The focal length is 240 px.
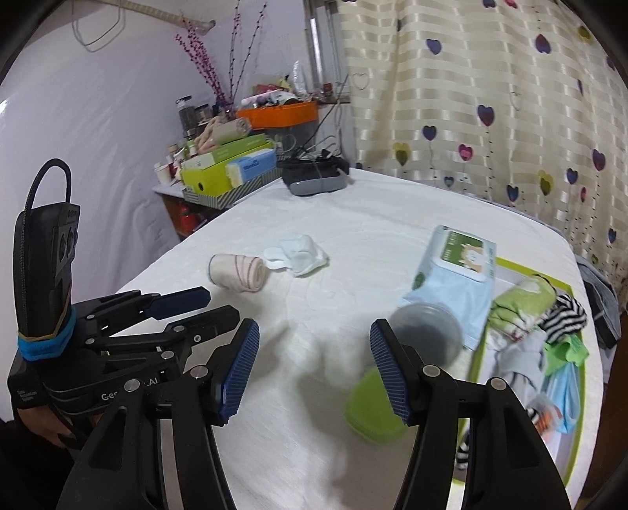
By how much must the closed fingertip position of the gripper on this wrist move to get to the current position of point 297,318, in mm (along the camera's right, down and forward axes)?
(-18, 28, 148)

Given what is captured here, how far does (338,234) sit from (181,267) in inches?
11.02

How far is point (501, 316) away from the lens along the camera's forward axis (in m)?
0.173

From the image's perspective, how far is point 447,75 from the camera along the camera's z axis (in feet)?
1.407

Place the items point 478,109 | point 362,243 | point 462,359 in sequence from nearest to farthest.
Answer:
1. point 462,359
2. point 362,243
3. point 478,109

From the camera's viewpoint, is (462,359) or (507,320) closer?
(507,320)

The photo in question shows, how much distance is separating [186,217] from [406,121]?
1020mm

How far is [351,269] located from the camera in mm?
332

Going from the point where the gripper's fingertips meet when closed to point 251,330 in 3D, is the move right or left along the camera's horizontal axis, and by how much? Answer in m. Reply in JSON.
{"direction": "left", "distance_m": 0.029}

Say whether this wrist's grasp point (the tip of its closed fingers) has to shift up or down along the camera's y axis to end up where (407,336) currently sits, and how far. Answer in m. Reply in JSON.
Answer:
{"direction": "down", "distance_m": 0.022}

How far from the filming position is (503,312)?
0.172m

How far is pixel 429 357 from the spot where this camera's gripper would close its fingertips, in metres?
0.100

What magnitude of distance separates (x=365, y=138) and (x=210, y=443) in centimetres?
72.2

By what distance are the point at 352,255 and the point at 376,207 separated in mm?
157

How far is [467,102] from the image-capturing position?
0.458 meters

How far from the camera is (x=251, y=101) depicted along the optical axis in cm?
72.3

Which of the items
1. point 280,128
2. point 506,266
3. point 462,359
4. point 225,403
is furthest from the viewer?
point 280,128

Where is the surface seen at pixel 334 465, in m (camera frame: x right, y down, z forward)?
(0.018, 0.167, 0.147)

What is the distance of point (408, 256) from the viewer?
1.107 feet

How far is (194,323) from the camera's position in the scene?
0.135m

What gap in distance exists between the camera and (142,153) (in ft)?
2.741

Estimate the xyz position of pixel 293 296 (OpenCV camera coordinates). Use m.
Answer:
(-0.024, 0.042, 0.305)

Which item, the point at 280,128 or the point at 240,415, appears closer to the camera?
the point at 240,415

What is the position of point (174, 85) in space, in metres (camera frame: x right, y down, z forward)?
(-0.653, -0.844, 0.775)

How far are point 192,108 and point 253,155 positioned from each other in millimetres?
700

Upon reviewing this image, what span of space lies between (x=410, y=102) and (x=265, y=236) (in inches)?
21.45

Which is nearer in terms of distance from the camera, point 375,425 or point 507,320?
point 375,425
